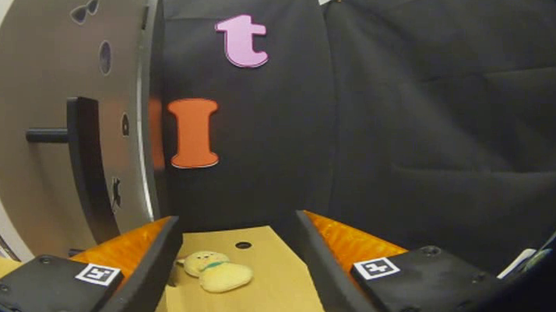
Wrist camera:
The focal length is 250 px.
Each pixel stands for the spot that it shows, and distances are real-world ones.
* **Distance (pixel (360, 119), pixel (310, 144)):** 24.4 centimeters
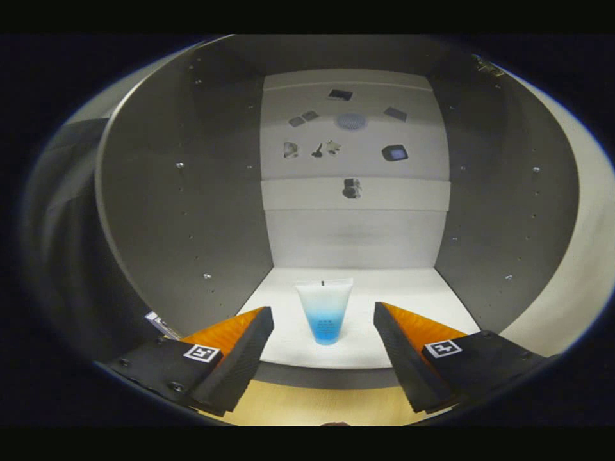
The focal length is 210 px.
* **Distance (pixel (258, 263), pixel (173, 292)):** 20.6 centimeters
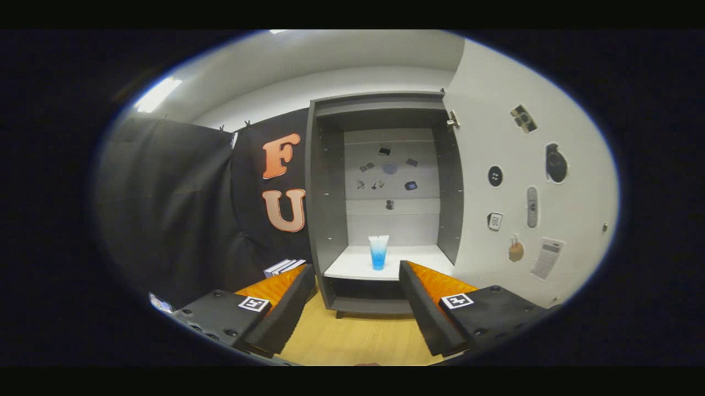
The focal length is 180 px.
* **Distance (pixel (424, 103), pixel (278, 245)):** 108.1 centimeters
